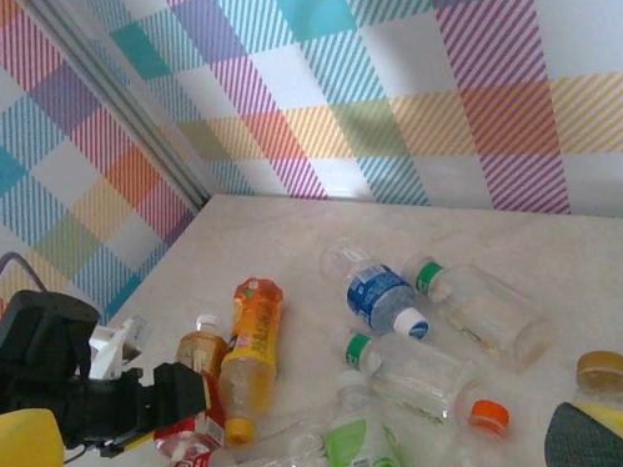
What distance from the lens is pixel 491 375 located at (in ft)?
1.51

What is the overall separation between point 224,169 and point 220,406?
477mm

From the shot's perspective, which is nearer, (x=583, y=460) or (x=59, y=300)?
(x=583, y=460)

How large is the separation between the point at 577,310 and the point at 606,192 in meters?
0.14

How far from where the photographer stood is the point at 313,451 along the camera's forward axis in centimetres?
44.3

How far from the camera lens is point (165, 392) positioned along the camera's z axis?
18.31 inches

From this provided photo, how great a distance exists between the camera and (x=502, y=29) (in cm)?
44.6

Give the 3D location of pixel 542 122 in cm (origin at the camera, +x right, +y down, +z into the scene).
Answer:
(22.9, -10.9, 49.5)

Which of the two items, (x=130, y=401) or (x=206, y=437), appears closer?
(x=130, y=401)

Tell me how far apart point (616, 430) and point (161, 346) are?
70.5cm

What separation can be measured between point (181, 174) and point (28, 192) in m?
0.28

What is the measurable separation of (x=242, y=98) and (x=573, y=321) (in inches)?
19.99

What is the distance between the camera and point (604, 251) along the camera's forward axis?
49.8 centimetres

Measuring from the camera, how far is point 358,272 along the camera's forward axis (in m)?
0.54

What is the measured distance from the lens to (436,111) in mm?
552

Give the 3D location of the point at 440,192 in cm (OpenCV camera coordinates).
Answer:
(16.7, -5.2, 64.6)

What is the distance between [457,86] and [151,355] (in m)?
0.55

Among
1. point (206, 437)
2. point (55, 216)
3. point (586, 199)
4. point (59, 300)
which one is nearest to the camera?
point (59, 300)

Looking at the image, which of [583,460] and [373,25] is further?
[373,25]

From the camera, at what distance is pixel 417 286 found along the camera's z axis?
52.6 cm

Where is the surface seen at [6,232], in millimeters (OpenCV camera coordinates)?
(-479, -1, 752)

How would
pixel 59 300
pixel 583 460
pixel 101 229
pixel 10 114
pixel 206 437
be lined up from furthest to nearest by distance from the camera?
1. pixel 101 229
2. pixel 10 114
3. pixel 206 437
4. pixel 59 300
5. pixel 583 460

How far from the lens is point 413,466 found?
0.43 metres
